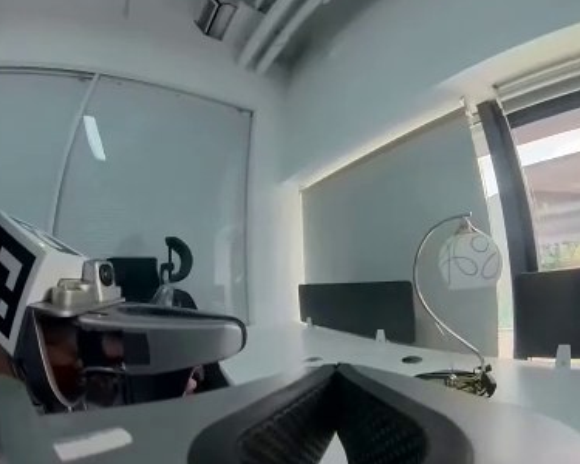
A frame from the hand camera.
point (396, 351) → the lamp at pixel (469, 262) length:
0.50 m
lens-to-point (396, 351) distance:
0.67 m
point (313, 37) distance to camera:
1.62 m
viewer distance to the lamp at pixel (469, 262):
0.32 m
point (226, 211) camera depth:
1.54 m
greater camera distance (point (522, 350), point (262, 328)):
point (262, 328)
point (296, 255) ↔ point (522, 350) distance:
1.42 m
point (208, 282) depth estimate:
1.42 m
